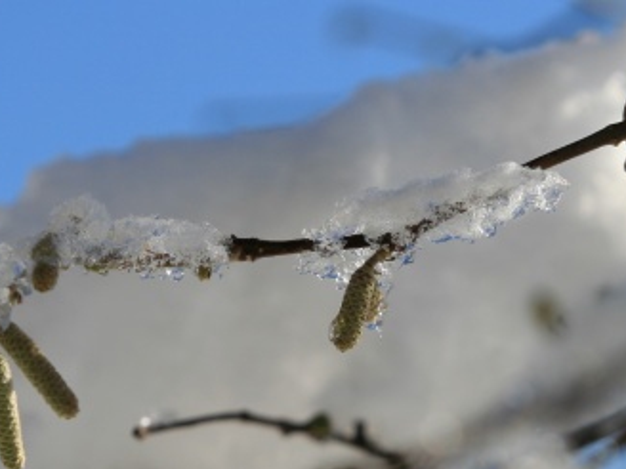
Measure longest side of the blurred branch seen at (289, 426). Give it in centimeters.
6.0 centimeters
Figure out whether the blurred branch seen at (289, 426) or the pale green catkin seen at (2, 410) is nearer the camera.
the pale green catkin
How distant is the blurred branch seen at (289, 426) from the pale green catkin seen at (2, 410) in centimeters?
10.6 centimeters
